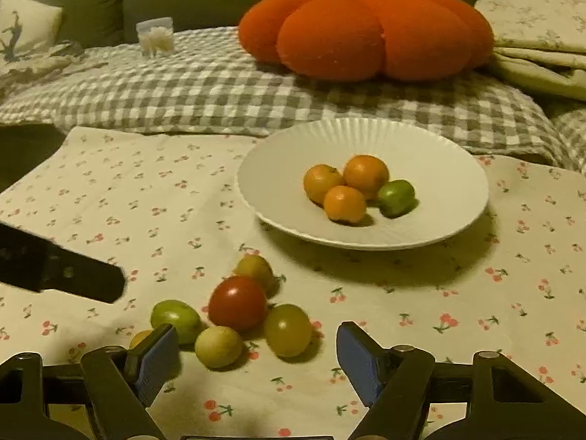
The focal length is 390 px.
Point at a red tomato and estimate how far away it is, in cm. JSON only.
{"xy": [238, 301], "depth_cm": 23.6}
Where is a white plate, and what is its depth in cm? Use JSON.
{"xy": [451, 185], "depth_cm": 30.8}
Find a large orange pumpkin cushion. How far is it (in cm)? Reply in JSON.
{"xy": [419, 36], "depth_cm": 37.0}
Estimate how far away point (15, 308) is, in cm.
28.4
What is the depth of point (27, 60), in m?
1.012
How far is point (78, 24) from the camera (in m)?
1.067
